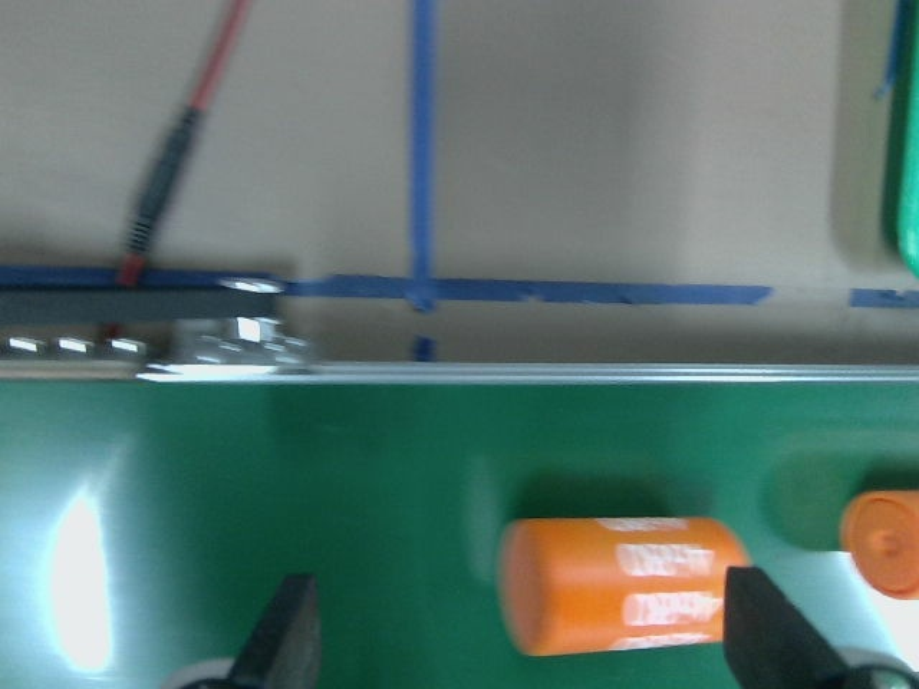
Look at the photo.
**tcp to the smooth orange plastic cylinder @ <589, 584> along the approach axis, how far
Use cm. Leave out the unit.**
7.5

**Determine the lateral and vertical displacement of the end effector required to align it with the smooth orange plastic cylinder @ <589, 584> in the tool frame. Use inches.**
right 1.3, then down 1.4

